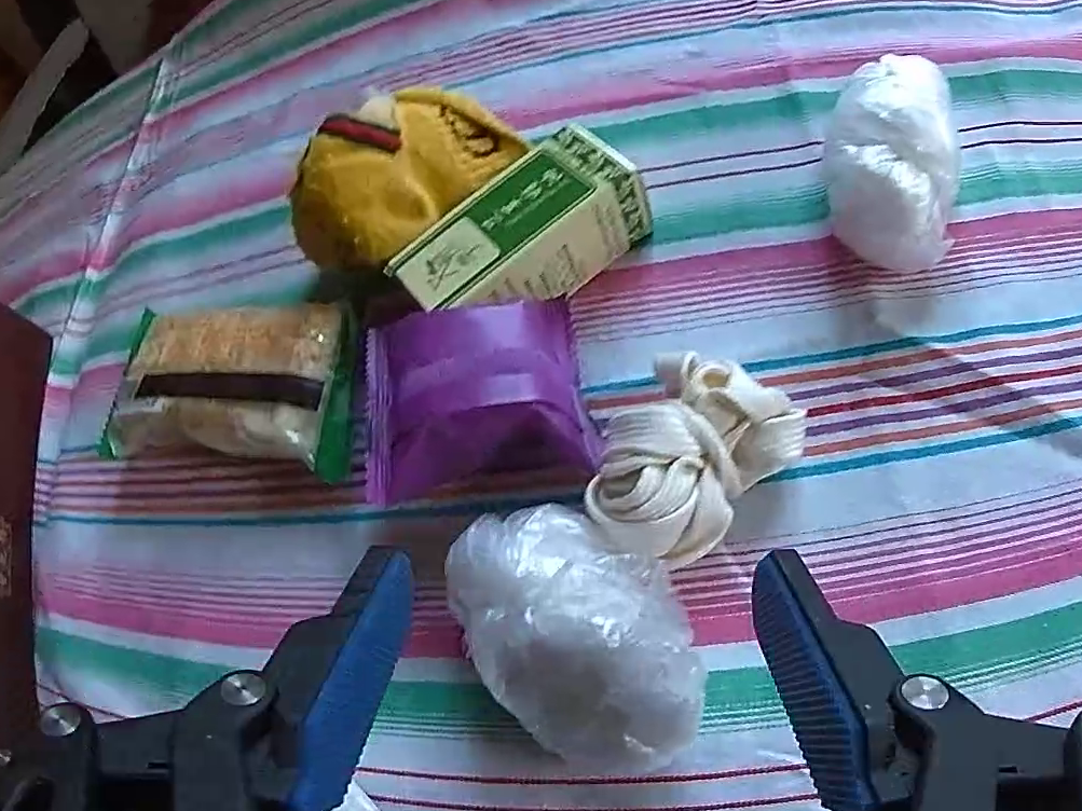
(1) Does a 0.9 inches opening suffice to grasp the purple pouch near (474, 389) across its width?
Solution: No.
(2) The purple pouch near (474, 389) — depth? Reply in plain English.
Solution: The depth of the purple pouch near (474, 389) is 15.3 centimetres.
